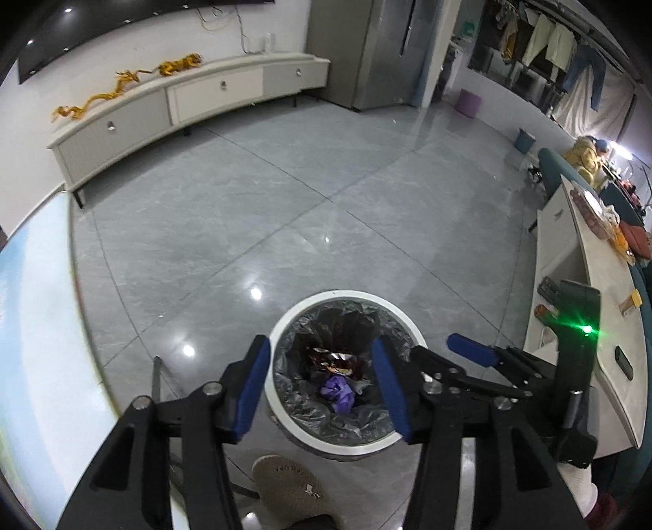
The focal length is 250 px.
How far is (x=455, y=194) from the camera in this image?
1108mm

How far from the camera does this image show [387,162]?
116.3cm

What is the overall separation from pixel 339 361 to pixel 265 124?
54.66 inches

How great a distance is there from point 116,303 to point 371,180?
1085mm

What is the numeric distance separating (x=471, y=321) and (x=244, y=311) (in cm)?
68.8

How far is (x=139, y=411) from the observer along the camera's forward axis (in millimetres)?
61

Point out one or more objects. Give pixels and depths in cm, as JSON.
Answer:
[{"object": "brown snack packet", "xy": [332, 360], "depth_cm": 41.8}, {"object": "purple wrapper", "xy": [338, 390], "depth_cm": 38.7}, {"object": "lined bin", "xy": [344, 438], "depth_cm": 26.8}]

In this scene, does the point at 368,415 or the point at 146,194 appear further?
the point at 146,194

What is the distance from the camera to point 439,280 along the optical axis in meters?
0.769

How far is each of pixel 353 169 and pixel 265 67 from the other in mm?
870

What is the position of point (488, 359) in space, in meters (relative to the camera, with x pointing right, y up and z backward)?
(0.152, -0.077, -0.183)

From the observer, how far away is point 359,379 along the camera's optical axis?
42.0cm

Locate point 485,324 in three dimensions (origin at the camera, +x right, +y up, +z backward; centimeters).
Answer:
(54.3, -16.5, -69.6)

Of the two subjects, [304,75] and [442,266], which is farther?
[304,75]

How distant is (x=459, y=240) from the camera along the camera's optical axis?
90.1cm

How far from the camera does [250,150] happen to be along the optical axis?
107.3 centimetres

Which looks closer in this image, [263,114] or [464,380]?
[464,380]

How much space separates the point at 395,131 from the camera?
57.23 inches
